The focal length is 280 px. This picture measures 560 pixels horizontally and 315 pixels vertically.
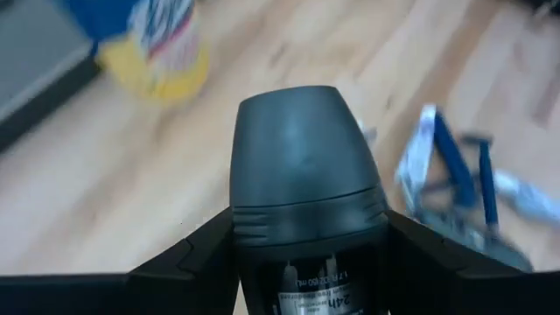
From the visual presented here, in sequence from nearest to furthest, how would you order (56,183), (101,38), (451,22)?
(101,38), (56,183), (451,22)

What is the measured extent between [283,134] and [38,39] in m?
0.408

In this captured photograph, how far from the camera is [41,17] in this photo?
0.339m

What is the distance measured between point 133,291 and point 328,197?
46mm

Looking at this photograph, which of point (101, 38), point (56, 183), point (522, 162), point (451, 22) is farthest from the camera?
point (451, 22)

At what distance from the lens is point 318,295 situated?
0.068m

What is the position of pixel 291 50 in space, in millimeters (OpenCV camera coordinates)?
(13, -150, 384)

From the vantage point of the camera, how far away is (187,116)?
33.6cm

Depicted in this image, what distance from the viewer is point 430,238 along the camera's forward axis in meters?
0.074

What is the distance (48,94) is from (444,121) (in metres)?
0.472

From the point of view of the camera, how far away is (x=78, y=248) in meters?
0.277

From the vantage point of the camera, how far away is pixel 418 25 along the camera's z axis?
0.421 metres

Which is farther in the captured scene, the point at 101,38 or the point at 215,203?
the point at 215,203

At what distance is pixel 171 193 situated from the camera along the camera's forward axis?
0.304m

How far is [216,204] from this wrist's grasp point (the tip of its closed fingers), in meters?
0.213

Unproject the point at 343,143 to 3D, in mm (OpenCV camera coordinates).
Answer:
(16, -4, 75)

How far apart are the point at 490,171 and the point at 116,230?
16.59 inches

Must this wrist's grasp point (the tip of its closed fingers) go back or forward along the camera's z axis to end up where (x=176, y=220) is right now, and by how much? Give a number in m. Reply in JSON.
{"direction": "forward", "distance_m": 0.186}

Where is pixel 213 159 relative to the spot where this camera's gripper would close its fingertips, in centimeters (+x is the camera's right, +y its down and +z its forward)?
(-8.7, -2.0, 21.2)

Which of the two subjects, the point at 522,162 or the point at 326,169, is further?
the point at 522,162

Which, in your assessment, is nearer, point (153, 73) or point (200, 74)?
point (153, 73)

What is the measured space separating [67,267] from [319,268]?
307mm

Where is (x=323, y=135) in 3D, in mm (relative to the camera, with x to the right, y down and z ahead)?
(11, -7, 74)

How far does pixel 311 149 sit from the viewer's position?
71mm

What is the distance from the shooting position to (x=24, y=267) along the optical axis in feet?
0.878

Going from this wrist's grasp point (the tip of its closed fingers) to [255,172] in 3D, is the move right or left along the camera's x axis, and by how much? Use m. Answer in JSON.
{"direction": "left", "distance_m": 0.017}

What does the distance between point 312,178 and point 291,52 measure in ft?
1.142
